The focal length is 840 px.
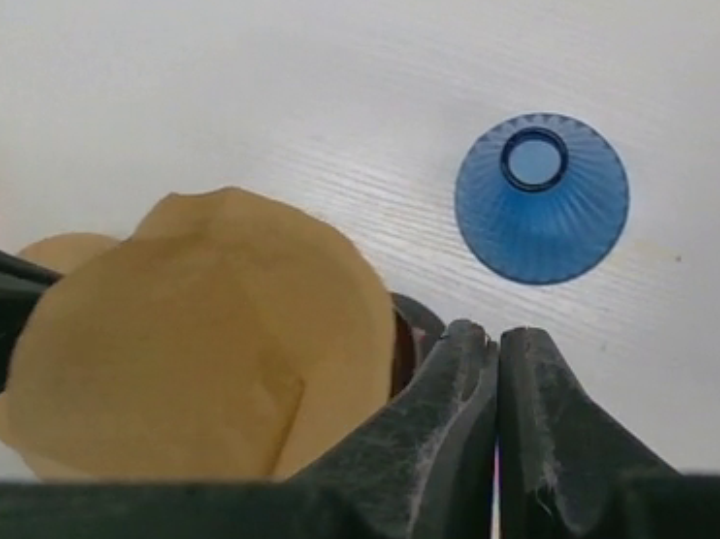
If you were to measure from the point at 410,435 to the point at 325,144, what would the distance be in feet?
1.31

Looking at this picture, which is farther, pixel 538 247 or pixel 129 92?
pixel 129 92

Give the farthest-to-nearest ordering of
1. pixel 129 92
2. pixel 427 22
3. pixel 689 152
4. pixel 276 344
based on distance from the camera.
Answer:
1. pixel 129 92
2. pixel 427 22
3. pixel 689 152
4. pixel 276 344

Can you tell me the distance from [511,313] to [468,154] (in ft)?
0.30

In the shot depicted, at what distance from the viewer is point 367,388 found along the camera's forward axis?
244 mm

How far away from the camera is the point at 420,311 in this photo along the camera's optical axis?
45.0cm

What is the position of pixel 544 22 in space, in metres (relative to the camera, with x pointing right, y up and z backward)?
(0.105, 0.141, -0.461)

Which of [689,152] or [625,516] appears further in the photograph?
[689,152]

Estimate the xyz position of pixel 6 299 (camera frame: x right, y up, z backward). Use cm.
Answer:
(-11.4, -0.9, -30.1)

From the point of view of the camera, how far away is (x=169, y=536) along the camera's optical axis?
34 millimetres

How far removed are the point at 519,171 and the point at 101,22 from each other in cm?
29.1

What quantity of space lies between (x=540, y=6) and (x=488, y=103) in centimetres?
6.5

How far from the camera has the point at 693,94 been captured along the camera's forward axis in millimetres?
434

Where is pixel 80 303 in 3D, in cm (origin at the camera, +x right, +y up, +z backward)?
(-7.8, -0.9, -25.7)

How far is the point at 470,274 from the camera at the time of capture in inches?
17.80

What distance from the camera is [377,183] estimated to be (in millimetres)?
473

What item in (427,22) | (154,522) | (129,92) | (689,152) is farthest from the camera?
(129,92)

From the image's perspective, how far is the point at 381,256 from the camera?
0.47 meters

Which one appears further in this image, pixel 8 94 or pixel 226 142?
pixel 8 94

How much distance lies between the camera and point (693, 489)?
36mm

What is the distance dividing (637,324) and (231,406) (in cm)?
23.9

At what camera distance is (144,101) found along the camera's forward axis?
1.691 ft

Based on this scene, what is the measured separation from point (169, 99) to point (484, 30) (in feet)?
0.62
